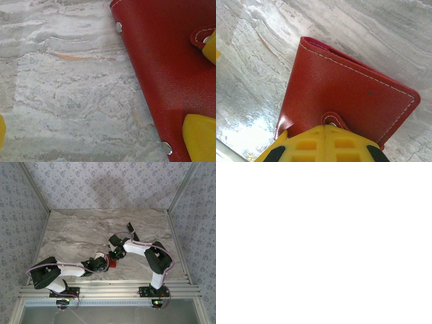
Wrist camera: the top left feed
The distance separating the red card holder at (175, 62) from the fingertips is 2 inches.
